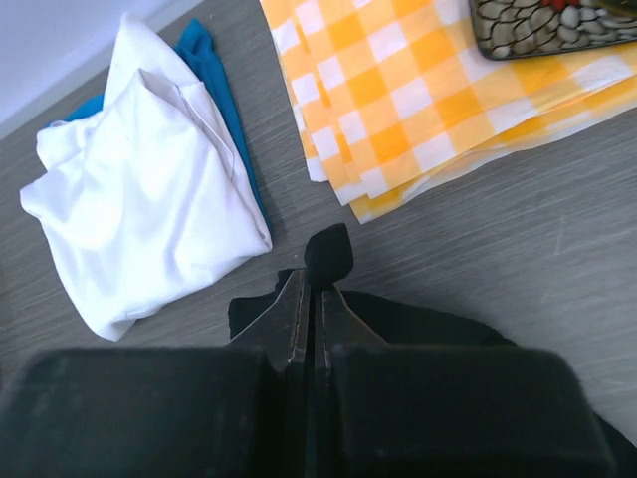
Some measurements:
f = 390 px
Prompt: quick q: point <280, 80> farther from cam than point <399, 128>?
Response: yes

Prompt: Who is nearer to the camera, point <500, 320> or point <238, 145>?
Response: point <500, 320>

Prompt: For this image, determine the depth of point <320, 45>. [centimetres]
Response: 30.7 cm

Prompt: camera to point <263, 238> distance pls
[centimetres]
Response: 29.4 cm

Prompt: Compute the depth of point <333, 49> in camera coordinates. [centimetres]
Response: 30.3 cm

